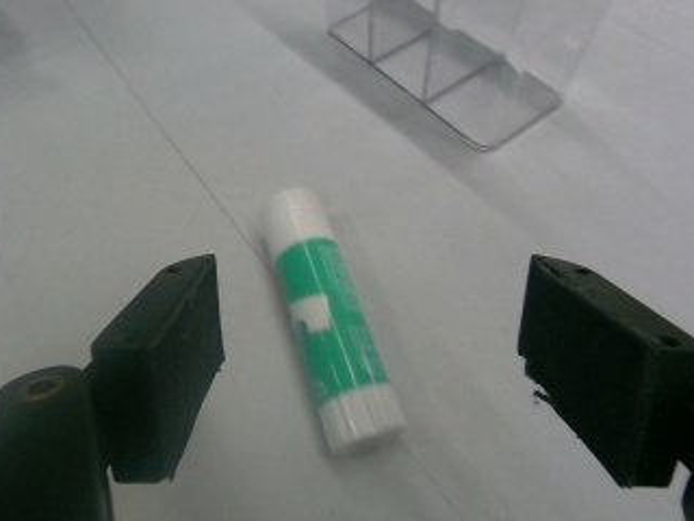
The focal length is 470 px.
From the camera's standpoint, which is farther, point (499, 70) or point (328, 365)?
point (499, 70)

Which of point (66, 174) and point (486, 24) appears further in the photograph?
point (486, 24)

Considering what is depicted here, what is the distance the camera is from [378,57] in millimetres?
258

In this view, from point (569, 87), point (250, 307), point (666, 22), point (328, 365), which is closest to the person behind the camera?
point (328, 365)

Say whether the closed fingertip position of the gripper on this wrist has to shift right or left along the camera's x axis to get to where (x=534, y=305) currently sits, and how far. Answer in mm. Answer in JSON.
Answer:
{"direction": "right", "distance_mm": 34}

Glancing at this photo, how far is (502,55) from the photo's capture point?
0.255 m

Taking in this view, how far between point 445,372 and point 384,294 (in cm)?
3.7

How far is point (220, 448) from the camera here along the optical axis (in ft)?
0.519

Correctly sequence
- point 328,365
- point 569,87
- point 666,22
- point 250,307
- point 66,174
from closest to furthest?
point 328,365, point 250,307, point 66,174, point 569,87, point 666,22

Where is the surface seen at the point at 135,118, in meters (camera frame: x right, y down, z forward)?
(-0.110, -0.074, 0.239)

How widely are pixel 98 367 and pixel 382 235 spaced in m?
0.146

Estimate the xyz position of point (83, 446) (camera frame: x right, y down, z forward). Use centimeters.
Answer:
(-3.1, 2.2, 5.3)

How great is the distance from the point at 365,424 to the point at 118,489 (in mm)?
87

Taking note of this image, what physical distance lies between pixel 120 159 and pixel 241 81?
7.7 centimetres

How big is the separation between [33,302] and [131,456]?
15.5 centimetres

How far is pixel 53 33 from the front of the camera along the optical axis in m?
0.277

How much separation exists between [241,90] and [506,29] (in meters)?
0.149

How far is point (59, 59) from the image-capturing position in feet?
0.871

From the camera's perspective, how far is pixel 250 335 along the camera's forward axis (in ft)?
0.585

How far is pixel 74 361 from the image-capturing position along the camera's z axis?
0.175 metres

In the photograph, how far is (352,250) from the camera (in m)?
0.196

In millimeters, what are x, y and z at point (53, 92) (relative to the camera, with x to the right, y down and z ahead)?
(-162, -93, 251)

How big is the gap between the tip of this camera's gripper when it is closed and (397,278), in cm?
7.8

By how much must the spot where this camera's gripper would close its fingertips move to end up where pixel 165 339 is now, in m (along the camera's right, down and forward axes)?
(-0.032, 0.004, -0.042)

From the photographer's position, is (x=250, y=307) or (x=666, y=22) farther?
(x=666, y=22)

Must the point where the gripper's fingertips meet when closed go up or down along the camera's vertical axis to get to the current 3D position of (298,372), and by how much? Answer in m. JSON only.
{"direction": "down", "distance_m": 0.032}

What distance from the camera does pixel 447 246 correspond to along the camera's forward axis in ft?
0.645
